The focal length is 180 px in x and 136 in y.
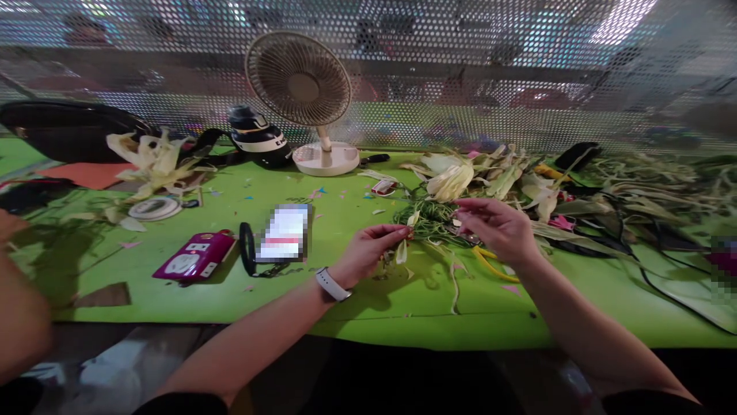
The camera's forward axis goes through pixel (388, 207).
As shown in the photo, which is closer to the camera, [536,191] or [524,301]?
[524,301]

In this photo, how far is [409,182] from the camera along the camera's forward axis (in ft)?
1.65

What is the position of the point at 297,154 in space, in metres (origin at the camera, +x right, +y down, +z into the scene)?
(-0.271, -0.209, 0.535)

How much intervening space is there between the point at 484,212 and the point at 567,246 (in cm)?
28.1

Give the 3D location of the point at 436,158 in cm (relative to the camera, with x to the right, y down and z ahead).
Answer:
(12.8, -17.3, 48.5)

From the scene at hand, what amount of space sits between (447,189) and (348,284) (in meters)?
0.30

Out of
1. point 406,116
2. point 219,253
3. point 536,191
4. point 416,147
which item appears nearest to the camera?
point 219,253

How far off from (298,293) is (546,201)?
548 millimetres

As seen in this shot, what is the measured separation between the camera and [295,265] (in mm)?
324

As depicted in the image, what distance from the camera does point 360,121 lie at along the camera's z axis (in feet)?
2.27

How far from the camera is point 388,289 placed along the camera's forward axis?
0.971 ft

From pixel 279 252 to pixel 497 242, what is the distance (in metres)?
0.37

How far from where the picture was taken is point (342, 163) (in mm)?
503

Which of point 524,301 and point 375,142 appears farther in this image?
point 375,142

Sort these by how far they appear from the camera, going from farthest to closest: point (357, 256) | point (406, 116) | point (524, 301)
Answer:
1. point (406, 116)
2. point (524, 301)
3. point (357, 256)

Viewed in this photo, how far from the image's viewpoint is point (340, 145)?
22.78 inches

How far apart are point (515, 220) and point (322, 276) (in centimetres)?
25.8

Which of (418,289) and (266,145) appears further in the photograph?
(266,145)

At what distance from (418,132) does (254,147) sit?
1.768 ft

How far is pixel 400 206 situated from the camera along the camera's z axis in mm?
429

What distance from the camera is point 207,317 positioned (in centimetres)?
27.9

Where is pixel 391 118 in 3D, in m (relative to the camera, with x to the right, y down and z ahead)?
(0.012, -0.477, 0.731)

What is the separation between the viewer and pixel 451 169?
0.40 metres
